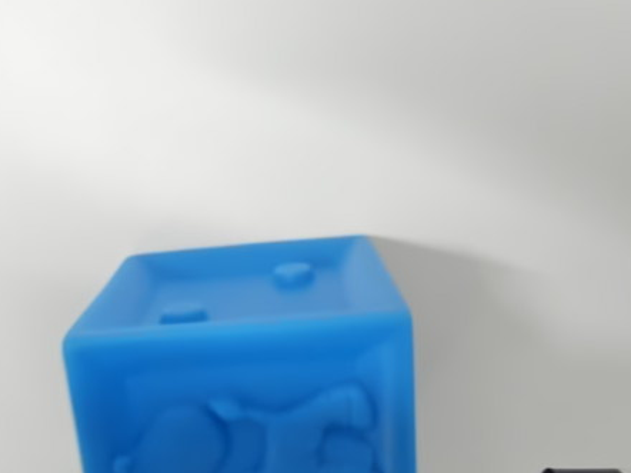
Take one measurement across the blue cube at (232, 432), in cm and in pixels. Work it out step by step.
Actual span ≈ 5.4 cm
Edge pixels: (80, 444), (413, 418)
Span in pixels = sqrt((413 - 80)^2 + (444 - 418)^2) = 334 px
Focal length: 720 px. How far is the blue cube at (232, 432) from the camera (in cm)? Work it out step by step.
Depth = focal length * actual span / span in pixels = 720 * 5.4 / 334 = 11.6 cm
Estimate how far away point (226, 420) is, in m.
0.118
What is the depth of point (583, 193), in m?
0.155
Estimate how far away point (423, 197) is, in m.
0.155
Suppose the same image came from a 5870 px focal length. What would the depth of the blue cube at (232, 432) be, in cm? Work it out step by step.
Depth = focal length * actual span / span in pixels = 5870 * 5.4 / 334 = 94.9 cm
